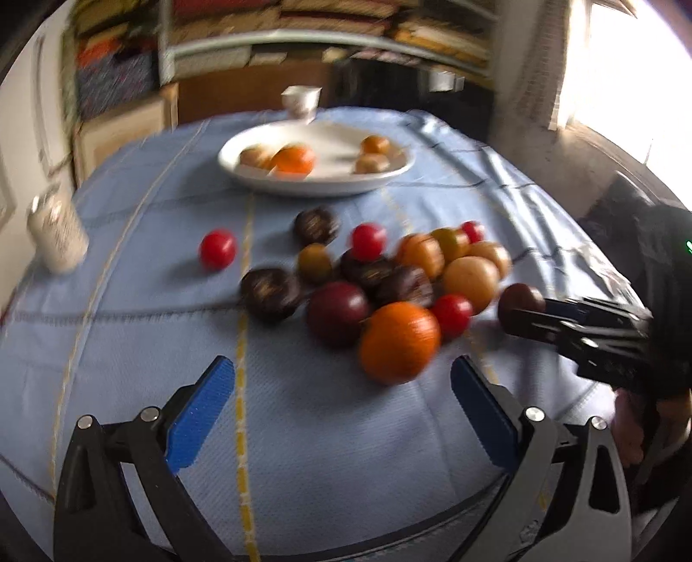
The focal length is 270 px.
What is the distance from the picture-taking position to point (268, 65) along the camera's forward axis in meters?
0.926

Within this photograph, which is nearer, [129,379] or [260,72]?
[129,379]

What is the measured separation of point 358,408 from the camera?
138 mm

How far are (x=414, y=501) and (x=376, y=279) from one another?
0.140 m

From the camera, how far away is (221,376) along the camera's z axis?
9.8 cm

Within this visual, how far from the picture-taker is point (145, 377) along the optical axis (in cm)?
13.3

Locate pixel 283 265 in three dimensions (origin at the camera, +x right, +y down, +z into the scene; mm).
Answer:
(-48, -16, 214)

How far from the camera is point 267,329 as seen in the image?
0.171m

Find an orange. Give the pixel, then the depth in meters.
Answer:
(398, 341), 0.127 meters

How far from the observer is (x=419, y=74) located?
3.389 ft

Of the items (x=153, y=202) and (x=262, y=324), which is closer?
(x=262, y=324)

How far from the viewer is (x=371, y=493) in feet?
0.326

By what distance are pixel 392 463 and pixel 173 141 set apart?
67.0cm

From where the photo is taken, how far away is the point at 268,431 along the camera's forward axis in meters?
0.124

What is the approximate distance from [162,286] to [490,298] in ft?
0.853

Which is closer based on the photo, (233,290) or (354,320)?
(354,320)

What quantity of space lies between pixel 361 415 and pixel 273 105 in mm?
1398

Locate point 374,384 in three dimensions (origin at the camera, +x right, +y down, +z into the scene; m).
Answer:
(0.019, 0.058, 0.149)
